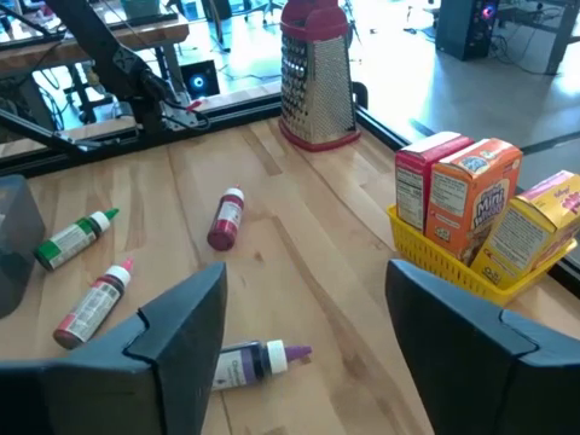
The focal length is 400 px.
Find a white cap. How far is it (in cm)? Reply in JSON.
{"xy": [276, 348], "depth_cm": 34.7}
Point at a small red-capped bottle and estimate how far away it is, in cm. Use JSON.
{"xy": [222, 235], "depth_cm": 48.0}
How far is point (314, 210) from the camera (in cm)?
54.1
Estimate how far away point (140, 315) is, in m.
0.073
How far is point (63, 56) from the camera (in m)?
1.513
